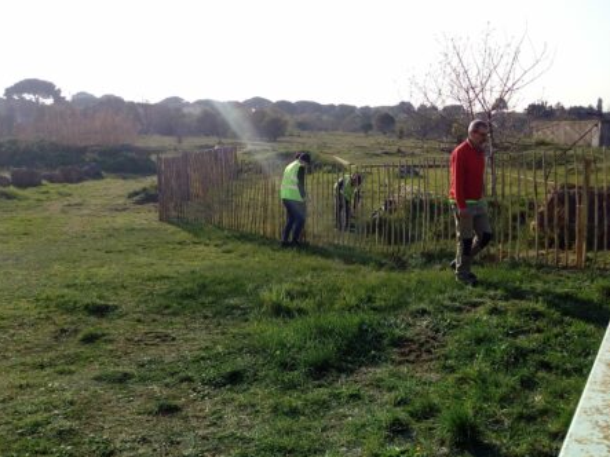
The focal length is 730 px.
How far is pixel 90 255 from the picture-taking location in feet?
39.8

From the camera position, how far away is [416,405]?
464 centimetres

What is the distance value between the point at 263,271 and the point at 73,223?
881cm

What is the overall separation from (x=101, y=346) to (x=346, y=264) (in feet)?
13.4

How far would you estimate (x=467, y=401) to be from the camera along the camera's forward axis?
455cm

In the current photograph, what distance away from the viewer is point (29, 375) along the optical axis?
6087mm

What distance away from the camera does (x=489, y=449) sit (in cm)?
403

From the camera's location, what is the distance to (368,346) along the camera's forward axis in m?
6.04

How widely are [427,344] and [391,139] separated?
133 ft

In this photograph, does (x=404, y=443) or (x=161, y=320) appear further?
(x=161, y=320)

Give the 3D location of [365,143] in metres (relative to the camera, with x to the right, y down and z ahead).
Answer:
(3.75, -5.24, 44.95)

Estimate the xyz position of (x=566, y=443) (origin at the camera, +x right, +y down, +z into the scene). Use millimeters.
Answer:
(442, 364, 1221)

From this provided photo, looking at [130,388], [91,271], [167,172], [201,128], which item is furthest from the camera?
[201,128]

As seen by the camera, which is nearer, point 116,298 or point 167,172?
point 116,298

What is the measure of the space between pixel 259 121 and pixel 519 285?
52541mm

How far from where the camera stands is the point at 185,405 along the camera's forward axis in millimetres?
5240

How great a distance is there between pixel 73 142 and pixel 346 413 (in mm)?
44078

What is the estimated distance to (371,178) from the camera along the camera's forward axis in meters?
11.7

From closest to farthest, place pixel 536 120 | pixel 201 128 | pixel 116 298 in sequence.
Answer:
1. pixel 116 298
2. pixel 536 120
3. pixel 201 128

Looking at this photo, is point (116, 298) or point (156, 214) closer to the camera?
point (116, 298)

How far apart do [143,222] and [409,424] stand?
43.4ft

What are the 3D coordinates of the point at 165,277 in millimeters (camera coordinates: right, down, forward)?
(-1843, 648, 9663)

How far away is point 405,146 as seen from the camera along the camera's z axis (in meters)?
30.7
